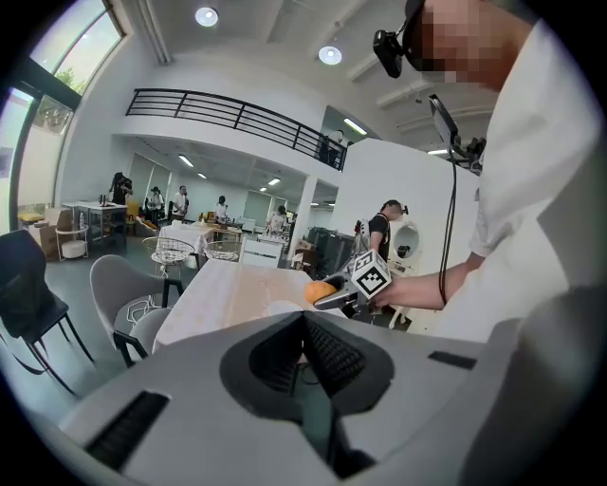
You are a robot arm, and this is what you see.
Operator: What's the z-distance of the point at [272, 200] from the camera?
Robot: 644 cm
Operator: depth from camera for the point at [279, 272]
Robot: 97 cm
Operator: Identify whichever of the point at [388, 139] and the point at [280, 129] lies farther from the camera.
Robot: the point at [388, 139]
Operator: Need depth of the point at [277, 178] from the camera.
Robot: 446 cm
Operator: What distance separates the point at [378, 139] from the camera?
Robot: 424 cm
Operator: In this picture, how far from the camera is the point at [272, 304]?
Robot: 58 cm
Operator: What's the distance between the point at [279, 272] and the point at [280, 129]?
Robot: 350 cm
